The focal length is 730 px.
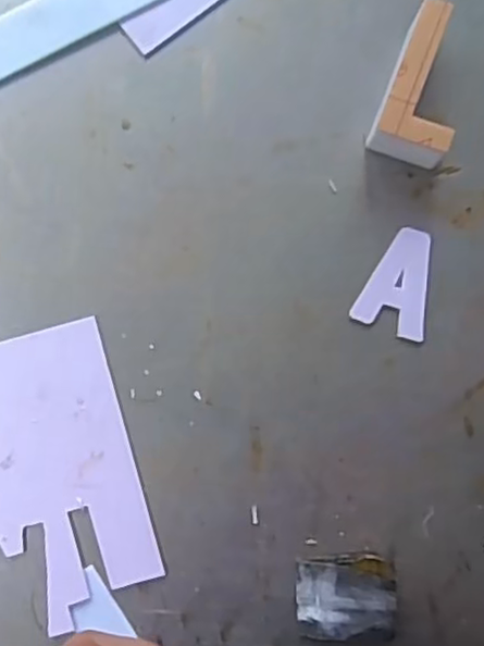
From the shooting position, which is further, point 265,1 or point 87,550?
point 265,1

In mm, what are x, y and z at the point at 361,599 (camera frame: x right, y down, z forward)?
(89, 208, 558)

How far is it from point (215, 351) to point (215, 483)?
10.3cm

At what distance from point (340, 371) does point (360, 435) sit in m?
0.052

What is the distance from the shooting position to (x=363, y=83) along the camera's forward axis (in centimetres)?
62.6

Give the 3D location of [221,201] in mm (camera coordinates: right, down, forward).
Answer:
(-17, -98, 602)

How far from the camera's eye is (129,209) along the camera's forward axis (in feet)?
1.955

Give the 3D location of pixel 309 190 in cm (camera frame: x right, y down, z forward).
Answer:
(5.3, -10.6, 60.6)

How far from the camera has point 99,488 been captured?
0.565m

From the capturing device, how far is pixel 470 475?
22.82 inches

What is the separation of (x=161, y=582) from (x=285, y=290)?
0.816 ft

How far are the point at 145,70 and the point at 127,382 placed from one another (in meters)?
0.261

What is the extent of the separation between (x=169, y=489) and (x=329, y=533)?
127 mm

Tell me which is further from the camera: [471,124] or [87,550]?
[471,124]

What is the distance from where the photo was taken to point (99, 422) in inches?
22.52

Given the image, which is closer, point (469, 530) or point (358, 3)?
point (469, 530)

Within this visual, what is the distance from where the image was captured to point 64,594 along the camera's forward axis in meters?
0.554

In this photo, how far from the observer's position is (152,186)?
599 mm

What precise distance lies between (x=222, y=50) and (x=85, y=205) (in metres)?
0.172

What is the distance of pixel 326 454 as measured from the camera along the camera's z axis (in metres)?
0.575

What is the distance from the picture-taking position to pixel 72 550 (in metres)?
0.559
